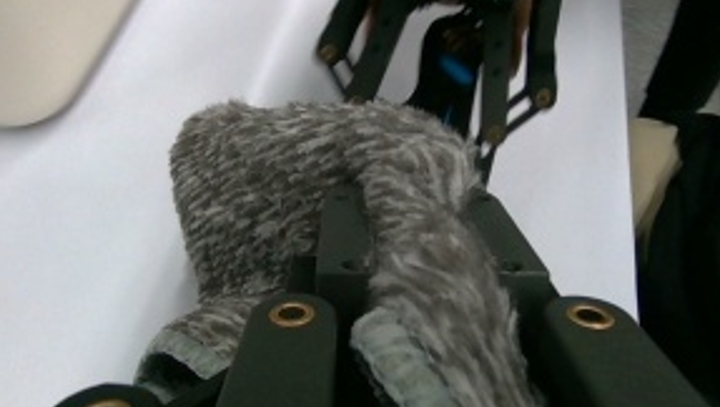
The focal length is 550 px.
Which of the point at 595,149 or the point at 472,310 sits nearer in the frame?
the point at 472,310

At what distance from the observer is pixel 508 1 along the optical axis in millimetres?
186

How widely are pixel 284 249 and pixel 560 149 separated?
207mm

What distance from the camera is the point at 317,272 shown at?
0.262ft

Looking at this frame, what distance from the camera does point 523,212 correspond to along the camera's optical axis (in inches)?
10.65

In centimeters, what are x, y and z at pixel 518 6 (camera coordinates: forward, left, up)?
(19.2, -5.6, 7.0)

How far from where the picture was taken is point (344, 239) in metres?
0.088

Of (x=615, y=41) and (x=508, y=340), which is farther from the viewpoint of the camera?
(x=615, y=41)

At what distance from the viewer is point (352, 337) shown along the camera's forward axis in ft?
0.246

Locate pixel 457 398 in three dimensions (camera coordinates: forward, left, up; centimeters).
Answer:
(6.5, -1.2, -2.3)

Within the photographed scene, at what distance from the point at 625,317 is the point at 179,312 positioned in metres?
0.204

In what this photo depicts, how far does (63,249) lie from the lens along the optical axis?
0.249 meters

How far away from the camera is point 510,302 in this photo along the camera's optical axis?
79mm

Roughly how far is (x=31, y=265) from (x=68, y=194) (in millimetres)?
37

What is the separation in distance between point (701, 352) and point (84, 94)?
1.231 ft

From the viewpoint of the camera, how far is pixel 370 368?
0.074 metres

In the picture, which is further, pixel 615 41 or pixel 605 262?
pixel 615 41

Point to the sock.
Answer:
(329,184)
